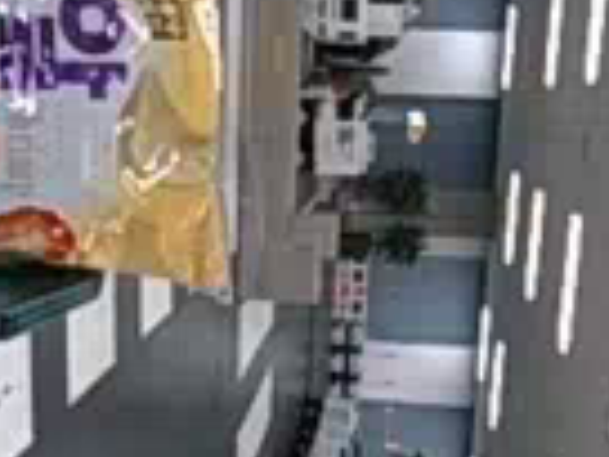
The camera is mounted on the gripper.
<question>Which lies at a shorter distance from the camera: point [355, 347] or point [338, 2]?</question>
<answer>point [338, 2]</answer>
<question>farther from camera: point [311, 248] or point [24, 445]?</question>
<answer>point [311, 248]</answer>
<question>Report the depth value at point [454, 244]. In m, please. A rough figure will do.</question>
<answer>11.8 metres</answer>
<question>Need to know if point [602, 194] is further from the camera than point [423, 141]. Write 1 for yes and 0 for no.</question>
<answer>0</answer>
